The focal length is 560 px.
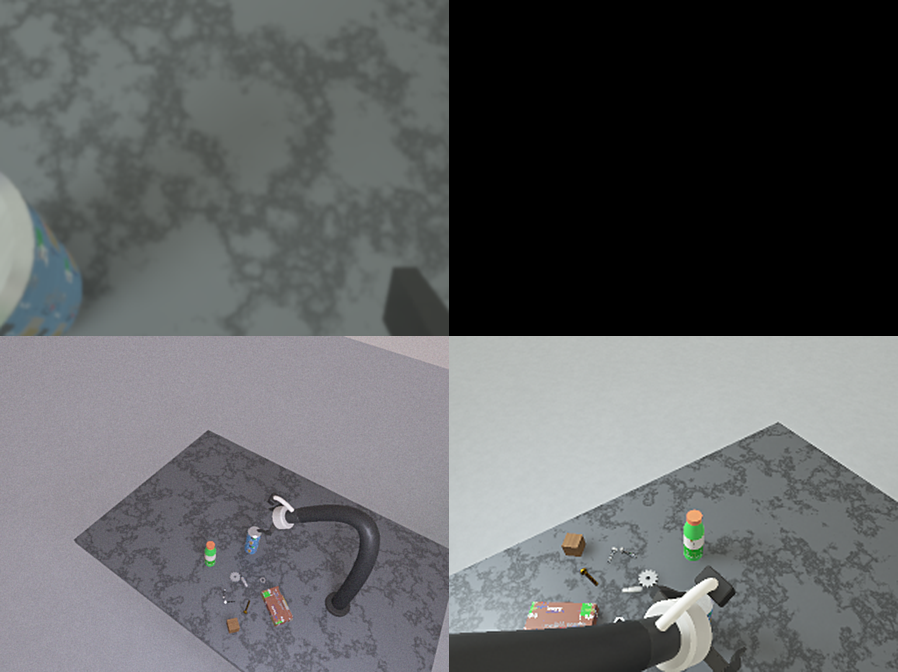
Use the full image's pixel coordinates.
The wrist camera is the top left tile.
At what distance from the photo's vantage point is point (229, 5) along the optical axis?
0.320 m

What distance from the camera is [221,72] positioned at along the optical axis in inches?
12.06

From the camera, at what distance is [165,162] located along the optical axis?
0.942 ft

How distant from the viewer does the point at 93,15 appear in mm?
306

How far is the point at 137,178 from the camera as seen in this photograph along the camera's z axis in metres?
0.283

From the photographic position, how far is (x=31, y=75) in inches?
11.43

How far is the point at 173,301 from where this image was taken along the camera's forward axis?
26.8 cm

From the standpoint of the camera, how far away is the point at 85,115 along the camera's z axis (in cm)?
28.8

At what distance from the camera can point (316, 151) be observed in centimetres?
30.1
